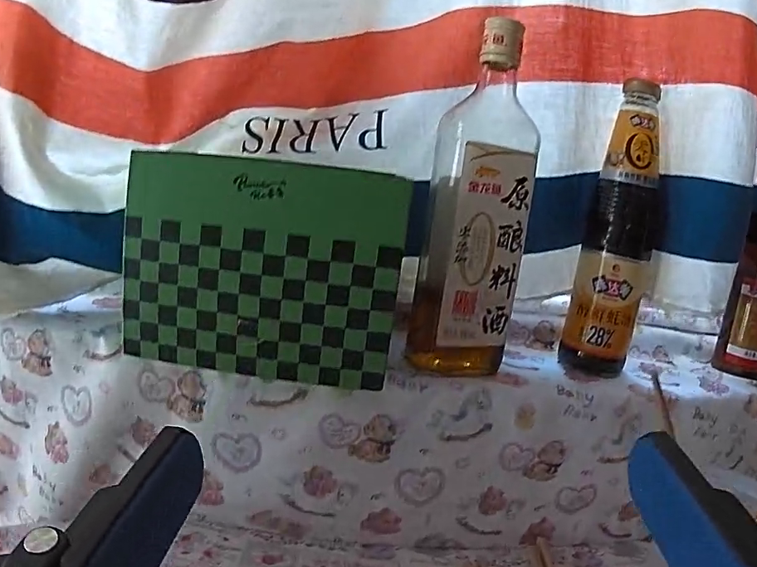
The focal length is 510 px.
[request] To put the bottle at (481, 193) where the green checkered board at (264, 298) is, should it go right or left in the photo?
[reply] Left.
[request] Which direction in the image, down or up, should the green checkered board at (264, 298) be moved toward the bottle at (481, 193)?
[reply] Up.
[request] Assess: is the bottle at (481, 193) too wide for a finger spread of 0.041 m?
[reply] Yep.
